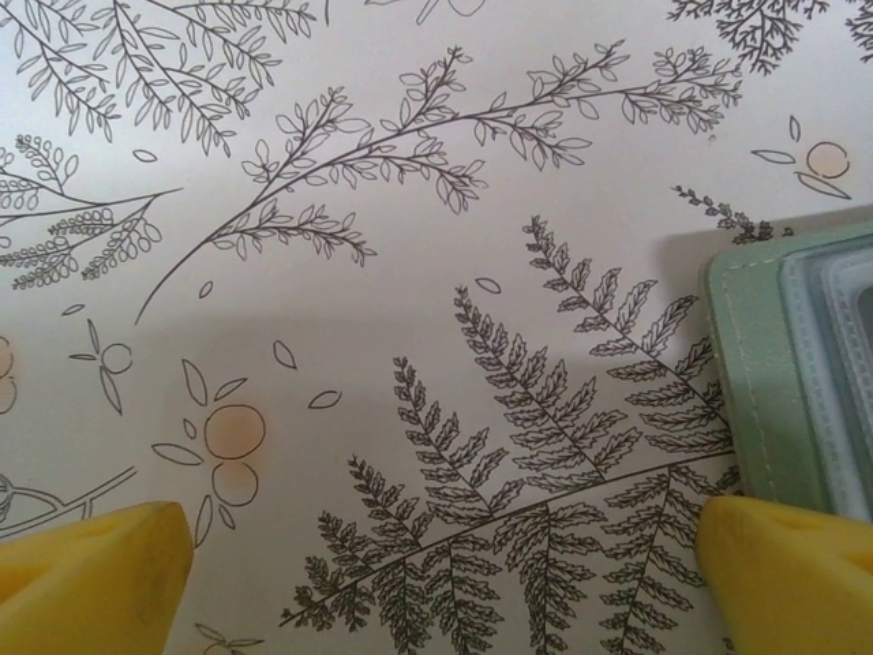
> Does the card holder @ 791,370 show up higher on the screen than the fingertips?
yes
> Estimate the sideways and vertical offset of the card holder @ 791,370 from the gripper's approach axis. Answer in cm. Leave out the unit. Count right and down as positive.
[5.6, -2.7]
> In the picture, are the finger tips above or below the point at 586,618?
above
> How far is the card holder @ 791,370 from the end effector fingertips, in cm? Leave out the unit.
6.3
